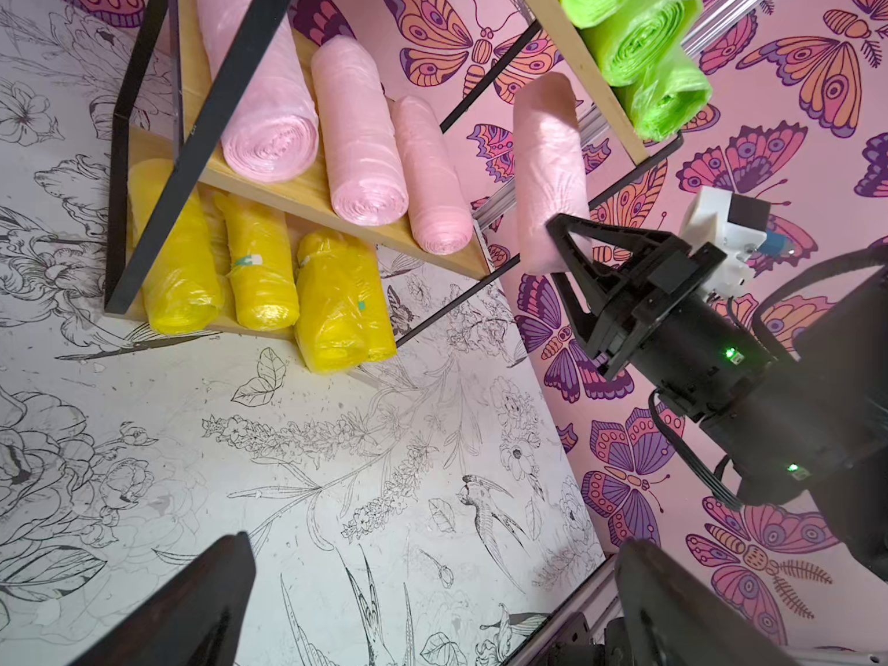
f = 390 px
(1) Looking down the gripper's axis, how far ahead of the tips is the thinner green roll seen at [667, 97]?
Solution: 0.272 metres
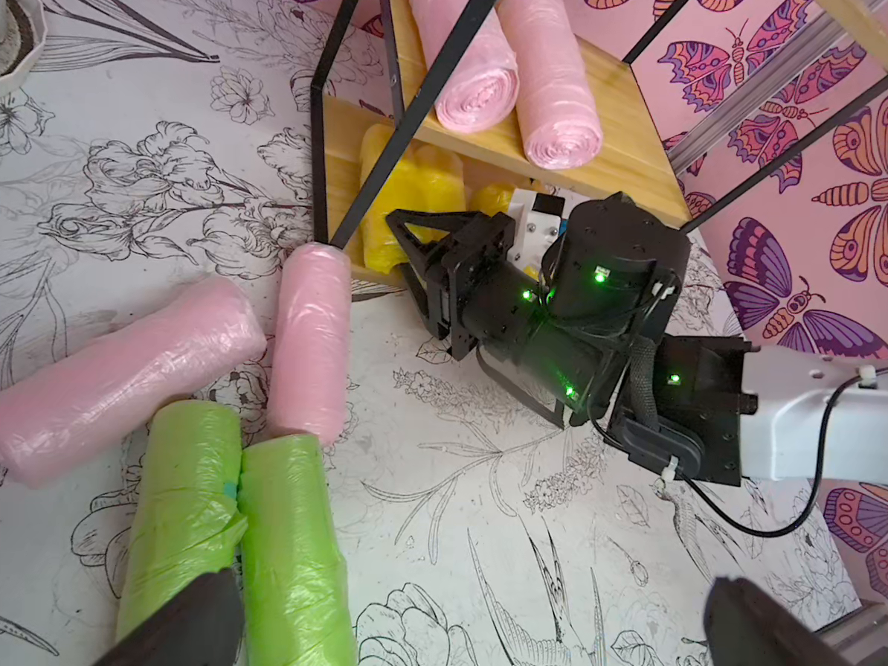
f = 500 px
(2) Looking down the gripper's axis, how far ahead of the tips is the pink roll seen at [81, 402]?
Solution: 0.156 metres
